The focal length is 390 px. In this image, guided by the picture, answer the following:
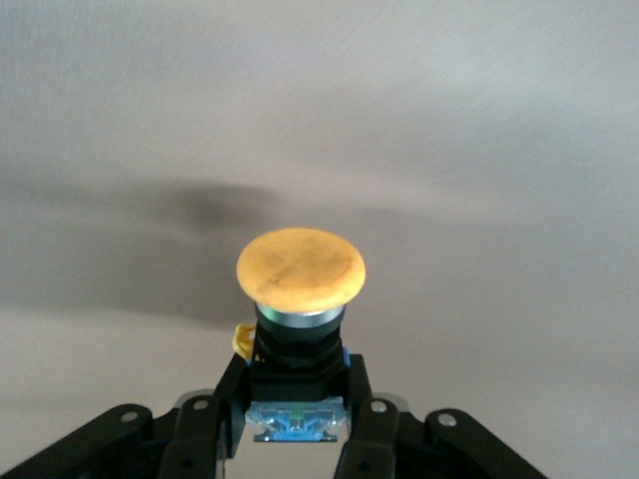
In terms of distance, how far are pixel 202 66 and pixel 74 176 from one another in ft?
0.24

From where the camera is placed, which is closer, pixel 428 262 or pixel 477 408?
pixel 428 262

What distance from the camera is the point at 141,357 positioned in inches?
8.35

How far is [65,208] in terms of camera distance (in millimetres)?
172

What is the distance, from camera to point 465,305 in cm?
21.9

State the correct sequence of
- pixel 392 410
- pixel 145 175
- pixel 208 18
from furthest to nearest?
pixel 145 175 → pixel 208 18 → pixel 392 410

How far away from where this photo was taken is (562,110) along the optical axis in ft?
0.57

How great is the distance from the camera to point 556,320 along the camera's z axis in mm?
231

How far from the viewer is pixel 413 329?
0.730 feet

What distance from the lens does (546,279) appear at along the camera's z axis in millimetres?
216

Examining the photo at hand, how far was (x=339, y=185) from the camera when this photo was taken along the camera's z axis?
0.18 m

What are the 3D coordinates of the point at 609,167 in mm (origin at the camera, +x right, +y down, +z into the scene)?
(142, -38, 190)

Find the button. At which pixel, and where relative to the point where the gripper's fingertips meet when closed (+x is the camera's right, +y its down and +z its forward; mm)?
(300, 299), offset (4, -47, -57)

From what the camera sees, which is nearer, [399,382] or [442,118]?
[442,118]

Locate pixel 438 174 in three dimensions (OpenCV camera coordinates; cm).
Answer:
(5.5, -3.3, 18.2)

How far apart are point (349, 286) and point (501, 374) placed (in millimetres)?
185

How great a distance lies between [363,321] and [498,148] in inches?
4.43

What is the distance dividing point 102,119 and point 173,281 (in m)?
0.08
